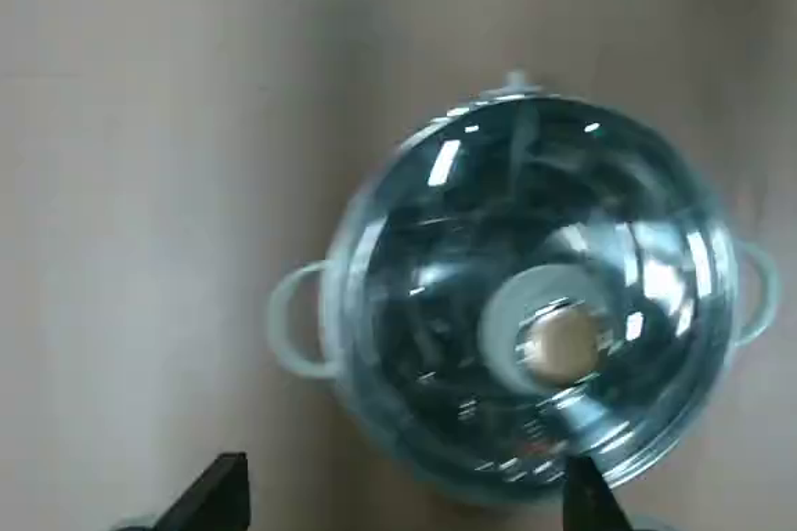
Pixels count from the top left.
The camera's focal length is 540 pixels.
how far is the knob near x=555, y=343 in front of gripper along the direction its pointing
9.1 cm.

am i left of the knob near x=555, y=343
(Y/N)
Y.

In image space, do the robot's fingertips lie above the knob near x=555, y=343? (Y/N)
N.

